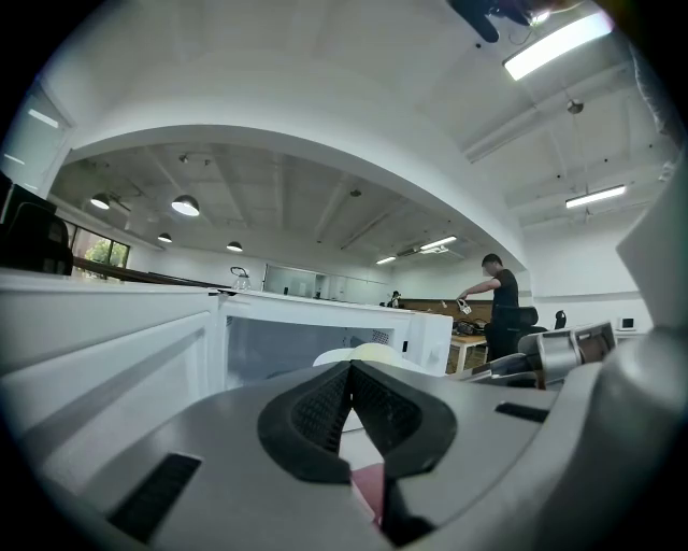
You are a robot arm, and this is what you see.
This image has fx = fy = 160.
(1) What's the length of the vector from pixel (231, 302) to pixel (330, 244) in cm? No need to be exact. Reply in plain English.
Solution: ~628 cm
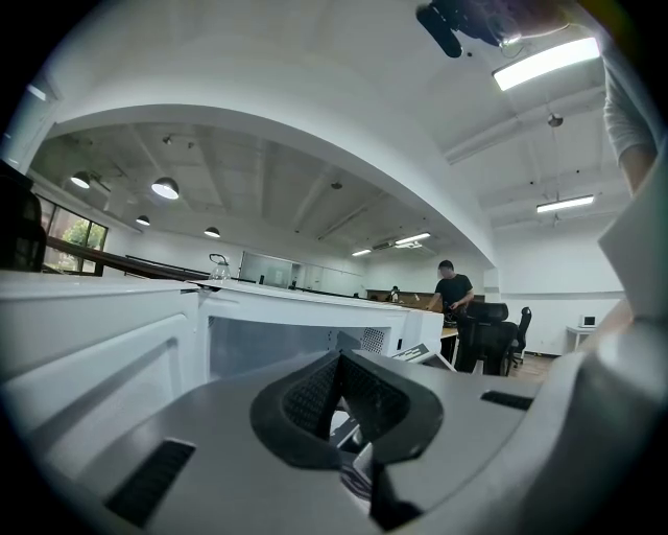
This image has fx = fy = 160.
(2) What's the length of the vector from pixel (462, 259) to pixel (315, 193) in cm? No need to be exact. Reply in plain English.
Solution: ~452 cm
